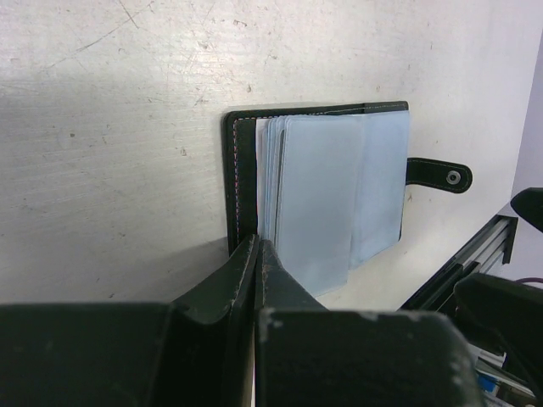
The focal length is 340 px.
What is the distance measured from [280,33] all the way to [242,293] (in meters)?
0.113

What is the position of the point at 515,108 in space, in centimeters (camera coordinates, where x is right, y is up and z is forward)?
(35.3, 14.1, 47.4)

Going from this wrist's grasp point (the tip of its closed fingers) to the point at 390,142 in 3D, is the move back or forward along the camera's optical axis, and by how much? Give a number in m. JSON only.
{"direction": "forward", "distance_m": 0.059}

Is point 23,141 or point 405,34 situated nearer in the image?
point 23,141

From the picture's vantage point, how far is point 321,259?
18.1 cm

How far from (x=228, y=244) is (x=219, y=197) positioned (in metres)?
0.022

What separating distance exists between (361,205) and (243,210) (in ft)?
0.287

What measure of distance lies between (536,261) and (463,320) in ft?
1.122

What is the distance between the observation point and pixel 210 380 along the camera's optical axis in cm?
5.5

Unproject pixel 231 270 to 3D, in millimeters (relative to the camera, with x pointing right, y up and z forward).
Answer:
(-12, -20, 103)

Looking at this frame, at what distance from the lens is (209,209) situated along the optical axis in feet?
0.445

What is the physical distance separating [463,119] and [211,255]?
30.5 cm

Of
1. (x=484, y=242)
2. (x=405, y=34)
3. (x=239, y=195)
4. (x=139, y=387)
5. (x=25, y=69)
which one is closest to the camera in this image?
(x=139, y=387)

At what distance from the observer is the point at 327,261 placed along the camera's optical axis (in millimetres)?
184

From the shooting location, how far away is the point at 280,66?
0.147 metres

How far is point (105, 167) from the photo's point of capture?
0.342 feet

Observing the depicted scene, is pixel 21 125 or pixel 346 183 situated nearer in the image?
pixel 21 125

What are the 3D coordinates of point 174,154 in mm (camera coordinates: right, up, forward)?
(-34, 19, 120)

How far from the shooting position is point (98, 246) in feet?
0.353

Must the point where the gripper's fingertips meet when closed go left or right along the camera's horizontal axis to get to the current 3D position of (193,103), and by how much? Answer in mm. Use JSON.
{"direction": "left", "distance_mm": 23}

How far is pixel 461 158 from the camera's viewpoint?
1.137ft

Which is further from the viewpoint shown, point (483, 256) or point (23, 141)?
point (483, 256)

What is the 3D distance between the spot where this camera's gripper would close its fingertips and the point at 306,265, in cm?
3.7

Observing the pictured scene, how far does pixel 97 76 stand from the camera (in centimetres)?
9.8

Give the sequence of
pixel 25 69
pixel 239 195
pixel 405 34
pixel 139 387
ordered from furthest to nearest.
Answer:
pixel 405 34
pixel 239 195
pixel 25 69
pixel 139 387

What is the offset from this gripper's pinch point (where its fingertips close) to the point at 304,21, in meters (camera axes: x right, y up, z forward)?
(0.021, 0.102, 0.002)

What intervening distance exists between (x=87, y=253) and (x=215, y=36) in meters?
0.088
